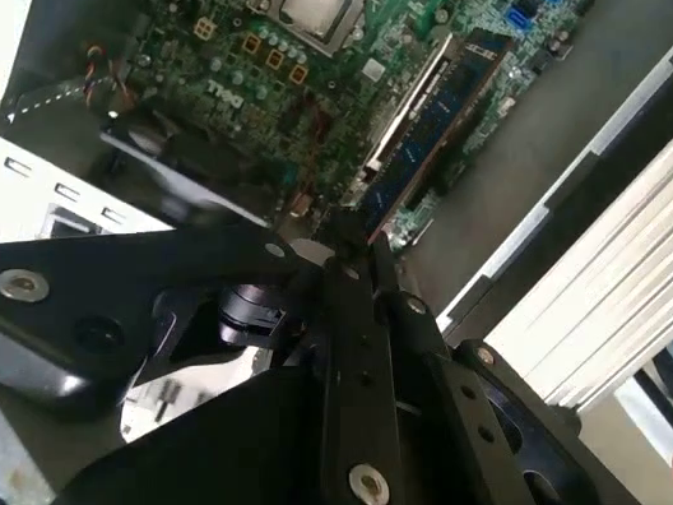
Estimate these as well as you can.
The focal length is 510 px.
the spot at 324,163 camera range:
38.8 centimeters
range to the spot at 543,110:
33.2 centimeters
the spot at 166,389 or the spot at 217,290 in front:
The spot at 217,290
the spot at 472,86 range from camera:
13.4 centimeters
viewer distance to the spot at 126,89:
33.1 centimeters
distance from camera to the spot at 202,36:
33.7 centimeters
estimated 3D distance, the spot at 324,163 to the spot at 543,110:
15.8 centimeters
